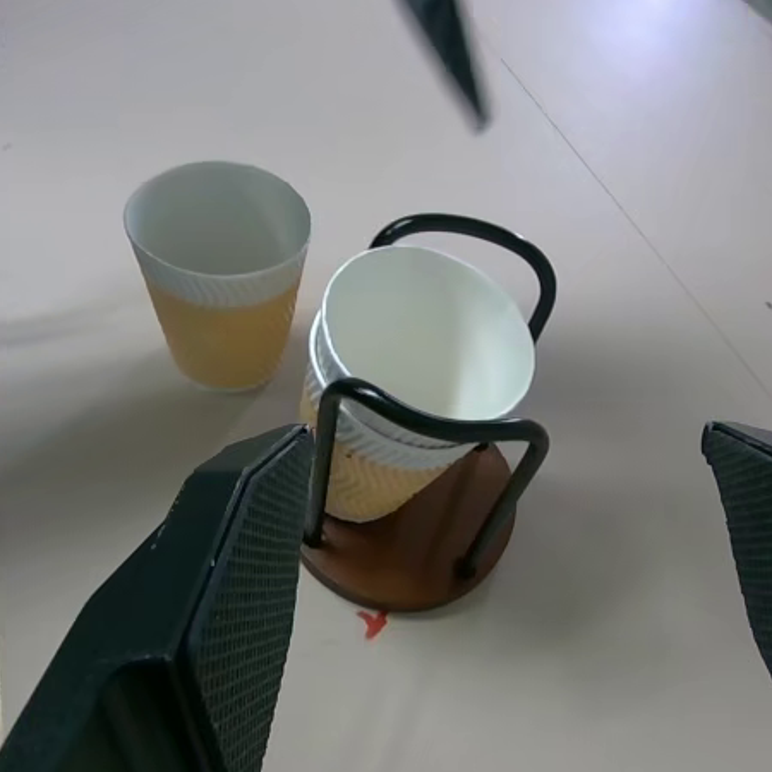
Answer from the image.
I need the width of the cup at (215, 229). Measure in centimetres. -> Approx. 6.7 cm.
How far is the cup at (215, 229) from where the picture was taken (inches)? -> Approx. 11.6 in.
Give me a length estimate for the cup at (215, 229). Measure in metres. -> Approx. 0.099 m.
